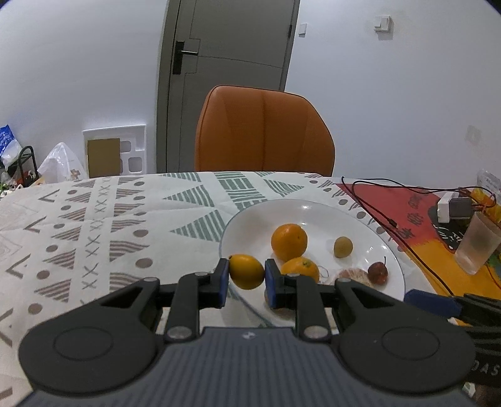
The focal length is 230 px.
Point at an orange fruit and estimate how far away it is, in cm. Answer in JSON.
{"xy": [289, 239], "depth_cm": 24.3}
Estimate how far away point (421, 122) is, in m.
0.651
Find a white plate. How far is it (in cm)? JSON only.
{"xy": [247, 234], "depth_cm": 25.7}
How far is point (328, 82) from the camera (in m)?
1.108
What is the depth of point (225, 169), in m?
0.607
